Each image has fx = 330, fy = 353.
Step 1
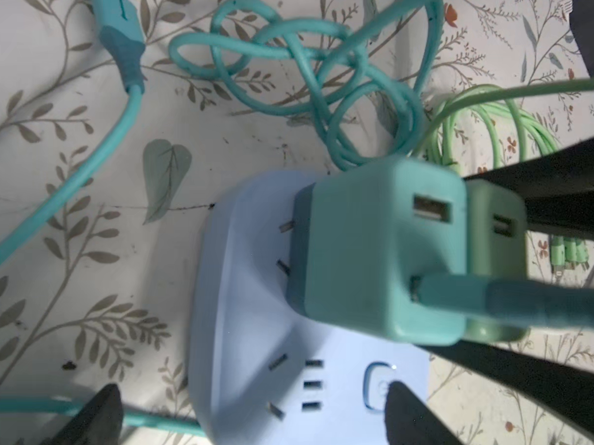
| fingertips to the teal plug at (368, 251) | 5.3 cm. |
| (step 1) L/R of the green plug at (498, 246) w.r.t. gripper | Right. |
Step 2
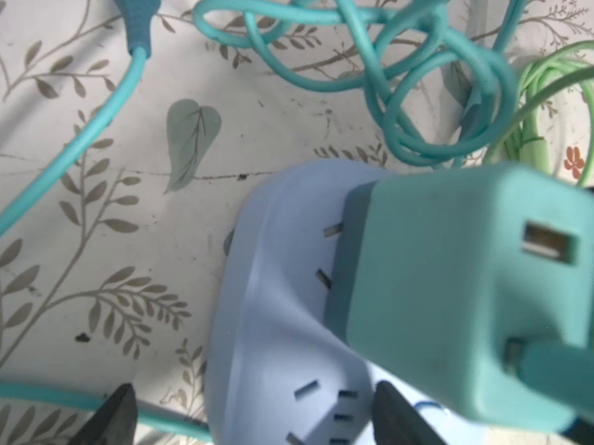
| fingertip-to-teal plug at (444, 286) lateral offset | Right 3.4 cm. |
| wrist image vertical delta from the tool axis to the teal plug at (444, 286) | Up 5.1 cm. |
